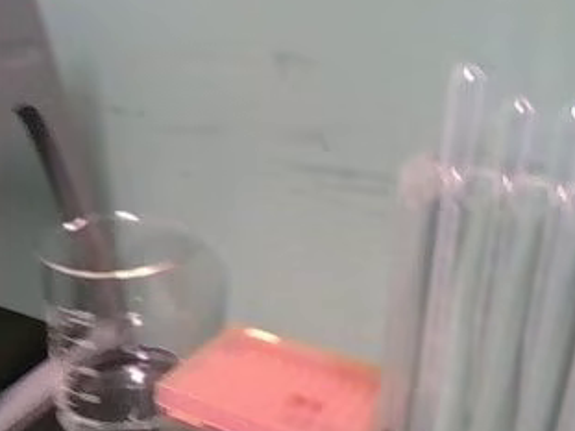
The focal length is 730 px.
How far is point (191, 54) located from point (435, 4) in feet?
0.48

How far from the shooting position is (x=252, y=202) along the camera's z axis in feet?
1.46

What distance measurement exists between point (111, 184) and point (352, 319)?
186 mm

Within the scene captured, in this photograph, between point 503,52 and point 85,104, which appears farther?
point 85,104

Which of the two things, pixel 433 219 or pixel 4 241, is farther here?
pixel 4 241

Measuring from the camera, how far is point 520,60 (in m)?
0.35

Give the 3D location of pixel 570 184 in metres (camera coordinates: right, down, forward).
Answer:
(0.135, -0.015, 0.353)

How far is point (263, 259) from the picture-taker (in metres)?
0.45

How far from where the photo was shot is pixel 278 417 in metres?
0.38

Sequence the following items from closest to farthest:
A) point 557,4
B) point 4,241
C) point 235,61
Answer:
1. point 557,4
2. point 235,61
3. point 4,241

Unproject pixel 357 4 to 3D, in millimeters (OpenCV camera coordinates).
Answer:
(36, -108, 378)

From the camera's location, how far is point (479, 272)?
1.272 ft

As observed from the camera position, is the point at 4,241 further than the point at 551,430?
Yes

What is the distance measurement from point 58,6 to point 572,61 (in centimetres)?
31.0

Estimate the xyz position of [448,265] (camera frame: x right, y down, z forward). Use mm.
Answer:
(85, 27, 391)

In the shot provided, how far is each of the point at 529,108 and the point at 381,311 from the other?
0.14 meters

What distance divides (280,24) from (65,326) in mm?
202

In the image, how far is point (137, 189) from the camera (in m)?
0.48

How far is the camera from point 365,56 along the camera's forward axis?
385 millimetres

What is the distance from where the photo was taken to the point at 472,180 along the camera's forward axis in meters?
0.37

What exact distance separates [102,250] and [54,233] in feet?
0.12

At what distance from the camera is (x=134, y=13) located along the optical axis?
44.0 centimetres

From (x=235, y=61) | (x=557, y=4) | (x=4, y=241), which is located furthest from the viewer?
(x=4, y=241)
